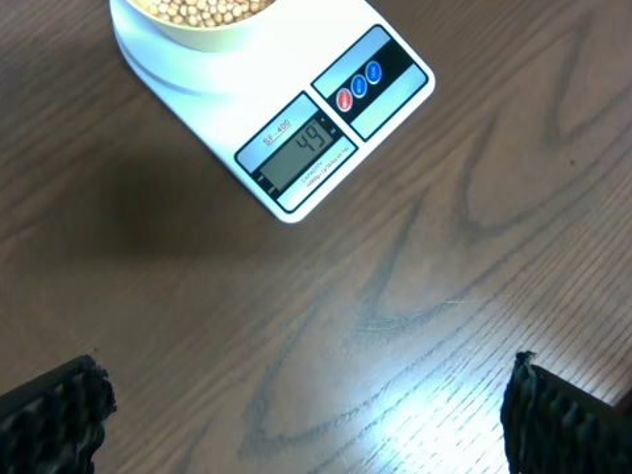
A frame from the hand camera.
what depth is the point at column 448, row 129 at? The point at column 448, row 129 sits about 0.316 metres away.
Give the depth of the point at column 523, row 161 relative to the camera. 0.316 metres.
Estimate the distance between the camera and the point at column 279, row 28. 0.283 metres from the camera.
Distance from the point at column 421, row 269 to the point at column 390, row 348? Roughly 0.059 metres.
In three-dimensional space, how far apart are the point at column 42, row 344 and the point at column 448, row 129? It's about 0.324 metres.
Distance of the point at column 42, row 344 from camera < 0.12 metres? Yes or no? no
